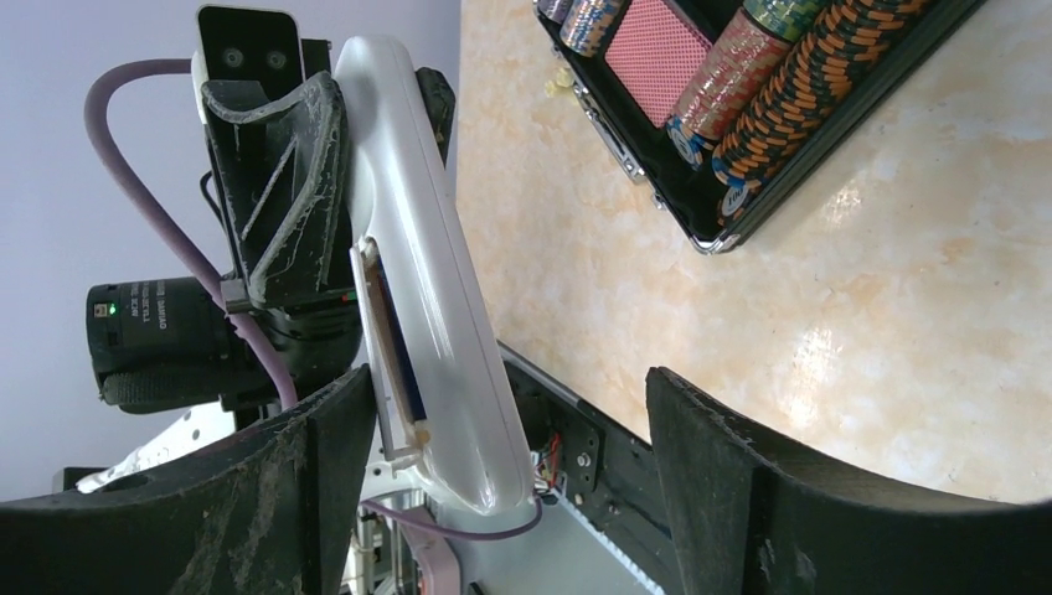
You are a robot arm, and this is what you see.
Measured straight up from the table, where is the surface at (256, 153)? 29.7 cm
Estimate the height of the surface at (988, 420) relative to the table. 0.0 cm
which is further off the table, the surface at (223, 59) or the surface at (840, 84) the surface at (223, 59)
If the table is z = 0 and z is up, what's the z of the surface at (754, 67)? 3.9 cm
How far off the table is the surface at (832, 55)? 4.2 cm
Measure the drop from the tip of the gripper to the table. 24.8 cm
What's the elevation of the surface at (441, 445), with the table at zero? 27.2 cm
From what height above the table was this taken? 32.1 cm
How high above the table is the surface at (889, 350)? 0.0 cm
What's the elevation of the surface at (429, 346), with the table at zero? 27.3 cm
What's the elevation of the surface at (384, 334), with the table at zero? 27.9 cm
